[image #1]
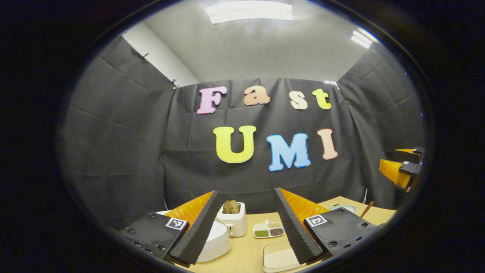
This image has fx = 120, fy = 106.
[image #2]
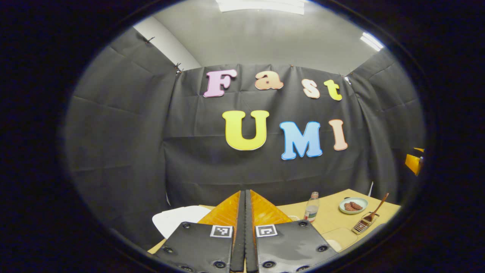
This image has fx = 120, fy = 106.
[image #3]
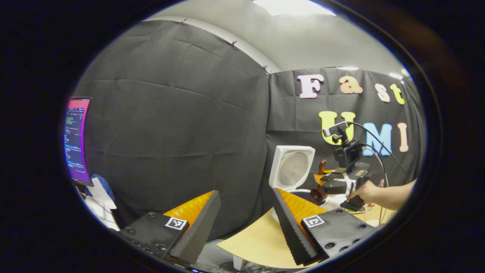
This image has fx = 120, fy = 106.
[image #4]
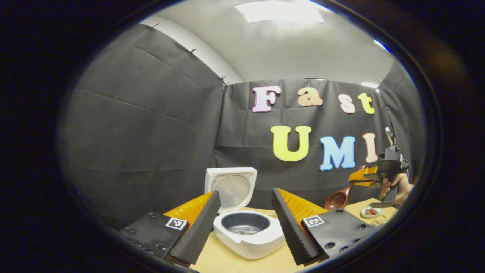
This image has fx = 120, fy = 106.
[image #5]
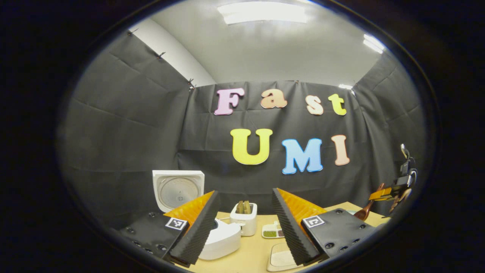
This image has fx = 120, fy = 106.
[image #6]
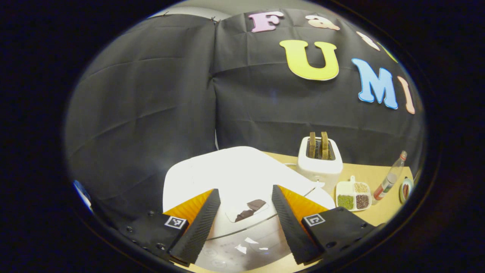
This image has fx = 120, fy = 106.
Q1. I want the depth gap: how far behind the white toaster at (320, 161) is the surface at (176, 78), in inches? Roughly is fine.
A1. Approximately 12 inches

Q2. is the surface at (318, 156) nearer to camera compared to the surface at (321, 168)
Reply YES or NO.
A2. NO

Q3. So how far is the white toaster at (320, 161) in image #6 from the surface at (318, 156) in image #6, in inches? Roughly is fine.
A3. Approximately 2 inches

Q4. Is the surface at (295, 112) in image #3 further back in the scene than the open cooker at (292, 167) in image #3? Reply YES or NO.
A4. YES

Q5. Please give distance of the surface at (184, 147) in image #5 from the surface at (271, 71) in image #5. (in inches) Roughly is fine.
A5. Approximately 102 inches

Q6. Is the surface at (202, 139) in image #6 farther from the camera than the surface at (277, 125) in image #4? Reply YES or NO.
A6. NO

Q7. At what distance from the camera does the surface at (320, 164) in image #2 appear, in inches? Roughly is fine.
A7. Approximately 31 inches

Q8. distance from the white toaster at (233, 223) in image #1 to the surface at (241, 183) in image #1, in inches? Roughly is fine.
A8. Approximately 18 inches

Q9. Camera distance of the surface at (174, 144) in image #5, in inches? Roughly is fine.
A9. Approximately 42 inches

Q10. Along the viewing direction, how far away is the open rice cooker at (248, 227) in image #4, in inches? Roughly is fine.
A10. Approximately 20 inches

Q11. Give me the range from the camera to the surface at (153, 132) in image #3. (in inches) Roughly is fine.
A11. Approximately 18 inches

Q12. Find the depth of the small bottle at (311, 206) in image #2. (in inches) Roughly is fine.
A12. Approximately 13 inches

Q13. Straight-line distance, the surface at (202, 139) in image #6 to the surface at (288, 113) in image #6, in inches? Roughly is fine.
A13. Approximately 24 inches

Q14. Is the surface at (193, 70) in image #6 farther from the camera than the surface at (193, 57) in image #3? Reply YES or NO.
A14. YES

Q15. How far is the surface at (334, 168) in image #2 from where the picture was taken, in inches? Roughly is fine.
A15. Approximately 31 inches

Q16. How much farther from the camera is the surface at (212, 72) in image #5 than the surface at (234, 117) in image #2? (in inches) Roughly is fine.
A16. 67 inches

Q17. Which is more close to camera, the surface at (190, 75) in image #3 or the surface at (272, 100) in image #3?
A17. The surface at (190, 75) in image #3

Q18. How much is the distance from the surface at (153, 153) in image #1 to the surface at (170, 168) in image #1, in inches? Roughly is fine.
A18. Approximately 9 inches

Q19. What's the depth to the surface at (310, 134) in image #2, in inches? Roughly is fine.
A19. Approximately 34 inches

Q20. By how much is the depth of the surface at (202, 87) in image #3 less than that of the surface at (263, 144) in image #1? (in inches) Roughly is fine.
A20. 11 inches

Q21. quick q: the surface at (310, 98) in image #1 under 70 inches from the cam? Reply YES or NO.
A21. YES

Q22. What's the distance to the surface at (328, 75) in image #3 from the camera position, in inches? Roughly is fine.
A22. Approximately 36 inches

